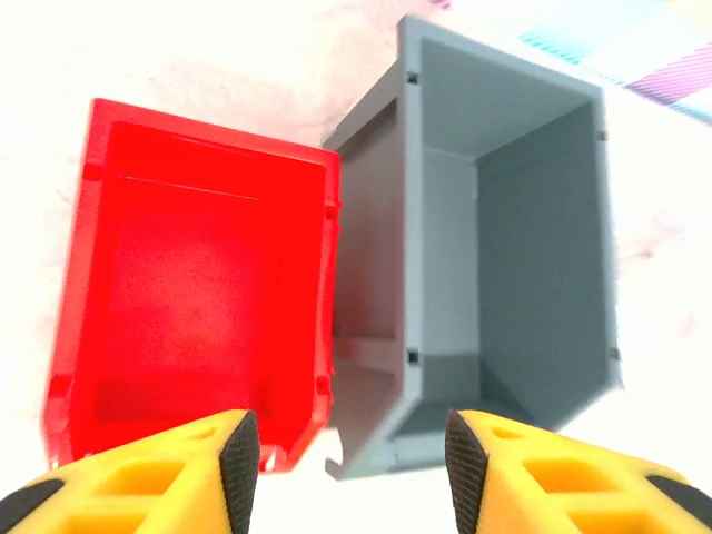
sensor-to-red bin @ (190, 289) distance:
27.0 centimetres
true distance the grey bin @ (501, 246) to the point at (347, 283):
14.1 centimetres
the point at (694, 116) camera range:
55.2 centimetres
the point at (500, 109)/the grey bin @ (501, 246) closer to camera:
the point at (500, 109)
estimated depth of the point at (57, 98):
25.3 centimetres
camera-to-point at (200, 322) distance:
27.0 centimetres
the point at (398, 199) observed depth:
21.3 centimetres
